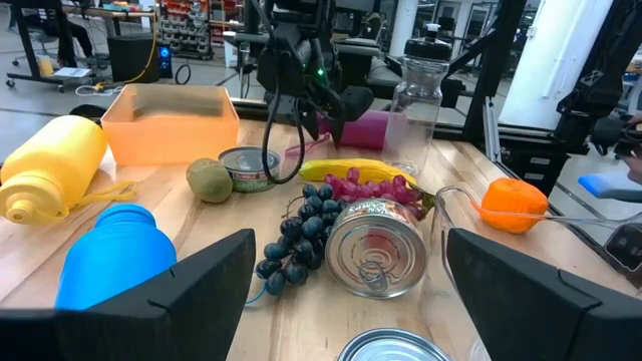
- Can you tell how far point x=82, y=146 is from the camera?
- roughly 38 centimeters
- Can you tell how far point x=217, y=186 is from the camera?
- roughly 39 centimeters
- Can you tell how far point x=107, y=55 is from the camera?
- roughly 402 centimeters
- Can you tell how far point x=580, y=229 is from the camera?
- roughly 44 centimeters
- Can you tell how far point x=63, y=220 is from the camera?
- roughly 34 centimeters
